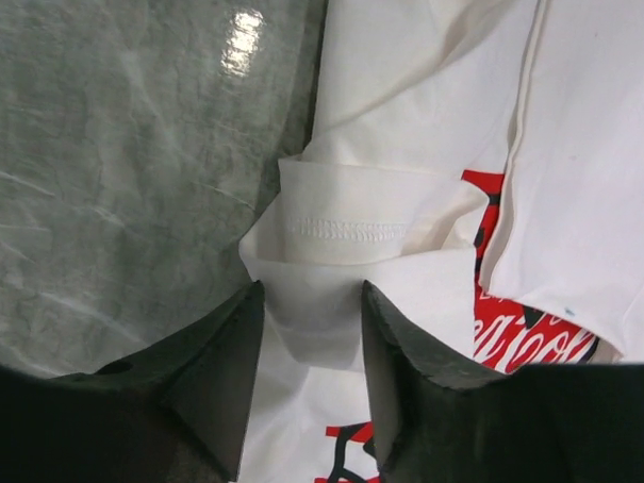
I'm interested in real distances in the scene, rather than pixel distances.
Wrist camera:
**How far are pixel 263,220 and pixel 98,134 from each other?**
~2.5 in

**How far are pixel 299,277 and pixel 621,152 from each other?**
~8.2 in

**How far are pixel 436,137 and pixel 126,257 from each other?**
~4.8 in

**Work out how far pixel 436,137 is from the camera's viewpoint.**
~5.8 in

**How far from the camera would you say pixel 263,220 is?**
~6.3 in

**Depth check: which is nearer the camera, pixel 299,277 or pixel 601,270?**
pixel 299,277

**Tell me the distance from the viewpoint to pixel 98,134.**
~5.4 in

